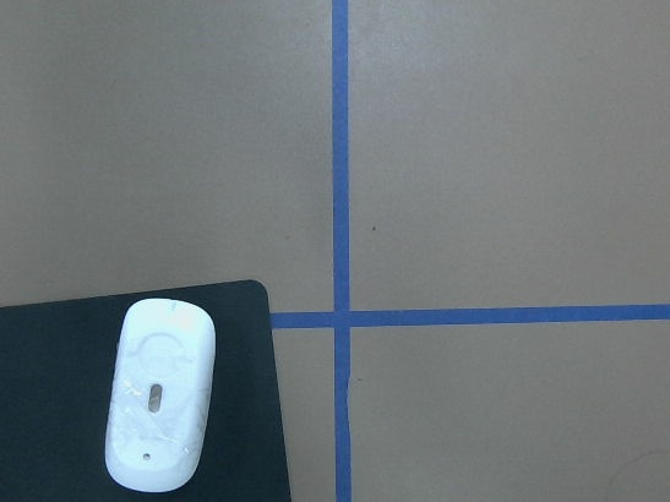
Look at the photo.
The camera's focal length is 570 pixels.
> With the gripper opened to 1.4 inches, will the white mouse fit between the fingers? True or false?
false
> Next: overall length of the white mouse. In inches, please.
4.3 inches
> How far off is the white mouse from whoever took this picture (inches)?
12.4 inches
